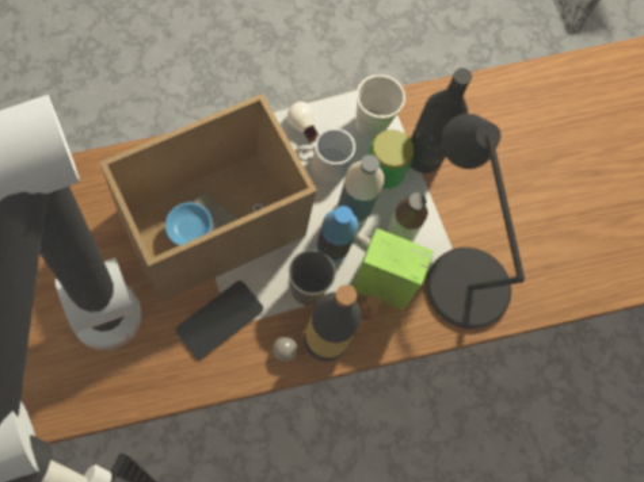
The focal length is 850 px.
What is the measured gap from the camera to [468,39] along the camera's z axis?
263.9cm

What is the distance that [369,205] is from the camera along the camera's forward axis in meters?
1.533

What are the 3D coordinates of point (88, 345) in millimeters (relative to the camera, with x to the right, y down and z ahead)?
(-412, 187, 1485)

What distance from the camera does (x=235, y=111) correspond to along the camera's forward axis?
1439mm

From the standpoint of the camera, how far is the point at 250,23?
8.498 ft

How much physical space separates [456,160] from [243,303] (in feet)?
1.483

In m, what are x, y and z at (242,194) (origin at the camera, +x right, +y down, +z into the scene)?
(-0.152, -0.089, 1.617)

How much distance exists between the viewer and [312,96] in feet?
8.282

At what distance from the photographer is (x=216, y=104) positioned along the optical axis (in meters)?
2.486

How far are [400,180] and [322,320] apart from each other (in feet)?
1.321

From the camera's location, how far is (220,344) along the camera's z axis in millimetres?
1514

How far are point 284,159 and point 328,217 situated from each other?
12.7 cm

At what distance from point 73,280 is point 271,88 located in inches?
57.22

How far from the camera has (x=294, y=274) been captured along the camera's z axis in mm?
1530

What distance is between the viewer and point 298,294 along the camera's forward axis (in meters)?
1.483

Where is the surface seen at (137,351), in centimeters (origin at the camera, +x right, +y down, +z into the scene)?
(-32.7, 19.7, 150.0)
